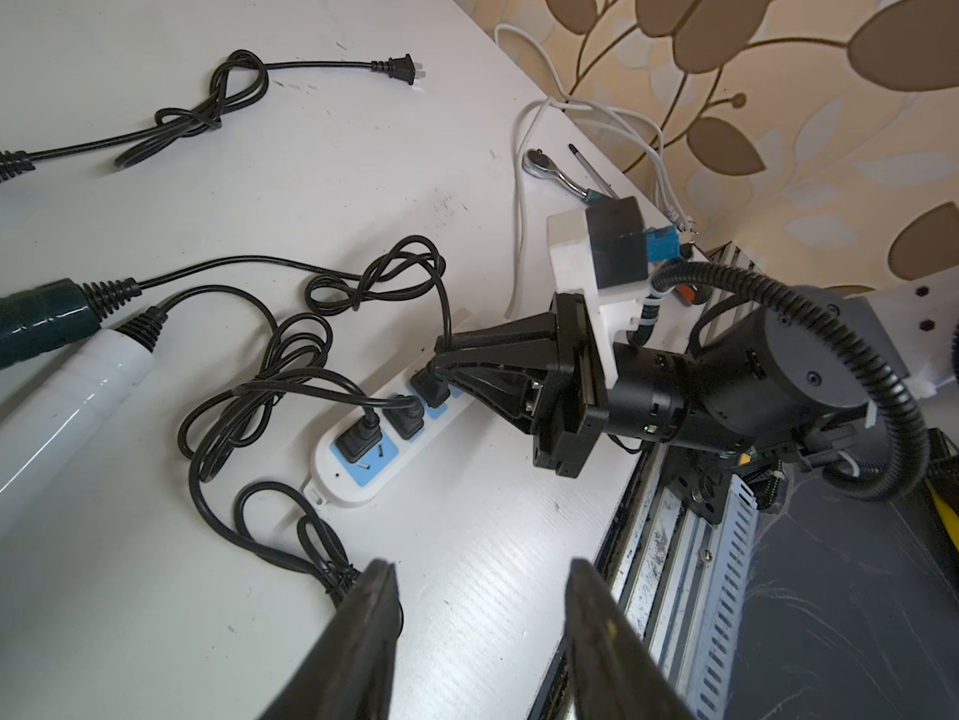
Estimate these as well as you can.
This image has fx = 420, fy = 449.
**Question:** Tell me whether the power strip @ (347, 490) sits left of the fingers.
**Answer:** Yep.

**Question:** Given the gripper's current pointing direction, how far ahead of the fingertips is the power strip @ (347, 490)?
**Answer:** That'd be 0.14 metres.

